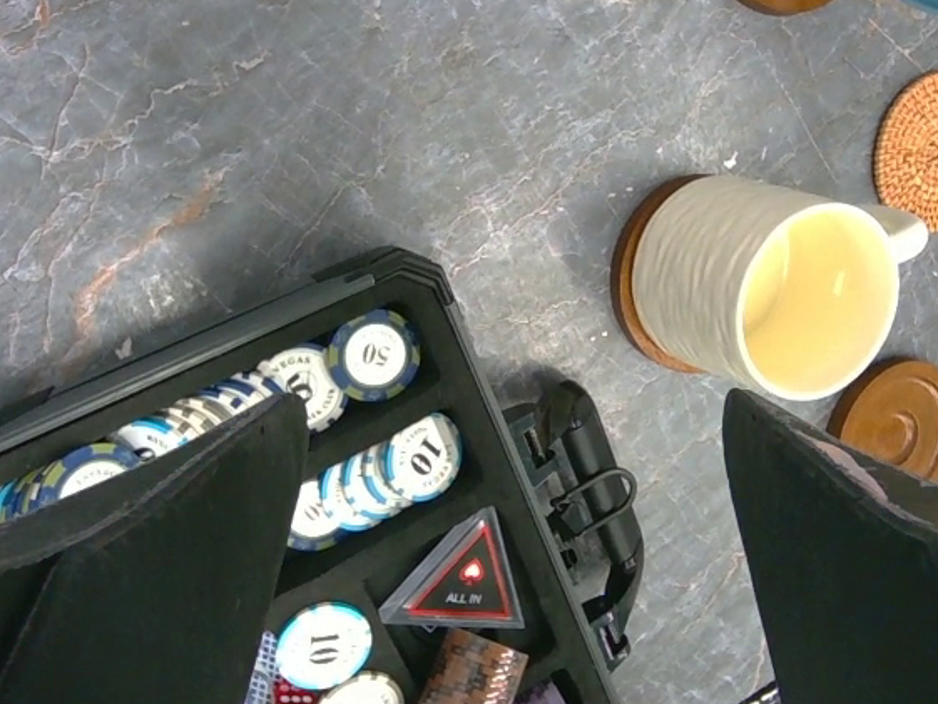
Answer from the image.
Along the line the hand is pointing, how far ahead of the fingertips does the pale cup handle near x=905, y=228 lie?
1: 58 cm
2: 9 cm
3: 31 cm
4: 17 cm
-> 4
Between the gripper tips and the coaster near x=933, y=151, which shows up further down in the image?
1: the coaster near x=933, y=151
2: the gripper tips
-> 2
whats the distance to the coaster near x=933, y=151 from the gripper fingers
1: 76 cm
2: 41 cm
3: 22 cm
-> 2
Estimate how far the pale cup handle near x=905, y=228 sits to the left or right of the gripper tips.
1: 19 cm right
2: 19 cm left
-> 1
